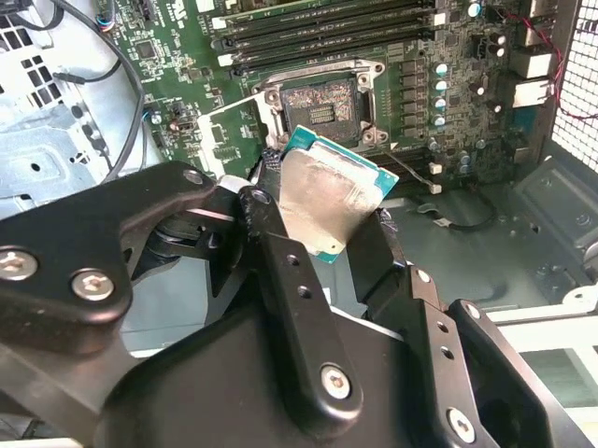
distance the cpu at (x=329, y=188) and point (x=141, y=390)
Between the cpu at (x=329, y=188) and point (x=141, y=390), the distance is 10.2 centimeters.
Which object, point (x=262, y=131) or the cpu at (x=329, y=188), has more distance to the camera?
Depth comparison of point (x=262, y=131) and the cpu at (x=329, y=188): the farther is point (x=262, y=131).
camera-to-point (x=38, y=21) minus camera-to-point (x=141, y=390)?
The camera's distance to point (x=38, y=21) is greater than its distance to point (x=141, y=390) by 22.2 centimeters.
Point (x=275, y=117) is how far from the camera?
The camera is separated from point (x=275, y=117) by 29.3 centimeters.
